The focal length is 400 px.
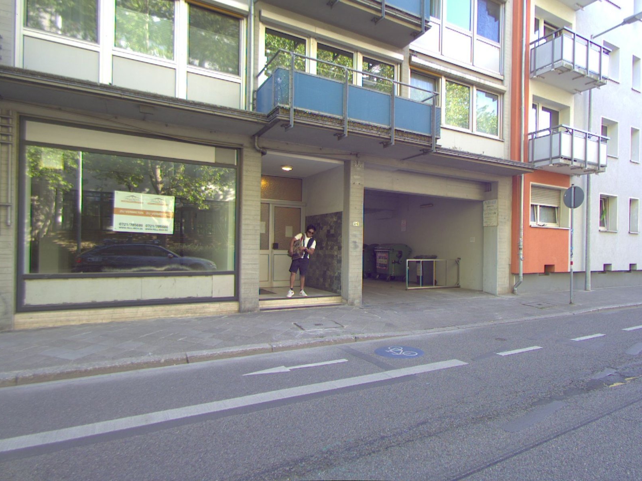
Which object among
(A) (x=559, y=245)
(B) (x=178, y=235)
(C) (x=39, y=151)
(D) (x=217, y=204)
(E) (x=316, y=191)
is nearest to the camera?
(C) (x=39, y=151)

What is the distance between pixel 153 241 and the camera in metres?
20.6

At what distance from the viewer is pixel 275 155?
30.1ft

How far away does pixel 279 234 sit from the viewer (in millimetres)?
11406

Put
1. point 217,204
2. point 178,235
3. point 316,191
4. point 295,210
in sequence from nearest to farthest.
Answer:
point 217,204 → point 316,191 → point 295,210 → point 178,235

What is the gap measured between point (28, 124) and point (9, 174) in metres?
0.86

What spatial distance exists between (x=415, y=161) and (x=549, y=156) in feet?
14.5

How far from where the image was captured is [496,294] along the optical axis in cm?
1139

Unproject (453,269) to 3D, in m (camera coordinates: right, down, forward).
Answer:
(4.64, 0.98, 13.51)

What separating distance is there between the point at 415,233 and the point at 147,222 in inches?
408

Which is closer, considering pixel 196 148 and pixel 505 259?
pixel 196 148

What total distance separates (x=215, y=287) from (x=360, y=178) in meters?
4.52

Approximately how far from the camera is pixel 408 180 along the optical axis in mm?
10906

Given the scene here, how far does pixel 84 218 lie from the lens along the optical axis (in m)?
19.3

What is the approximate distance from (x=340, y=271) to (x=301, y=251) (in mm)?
1095

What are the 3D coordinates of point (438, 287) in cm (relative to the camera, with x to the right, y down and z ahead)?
(376, 143, 1236)

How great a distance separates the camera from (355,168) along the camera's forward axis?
31.3 ft

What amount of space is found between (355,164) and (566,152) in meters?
6.83

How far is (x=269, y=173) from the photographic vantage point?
11336mm

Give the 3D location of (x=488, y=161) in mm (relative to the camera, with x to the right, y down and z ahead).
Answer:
(4508, -2036, 10335)

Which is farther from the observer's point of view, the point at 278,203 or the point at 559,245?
the point at 559,245

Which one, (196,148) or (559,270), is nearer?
(196,148)

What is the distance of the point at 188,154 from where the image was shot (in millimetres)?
7915
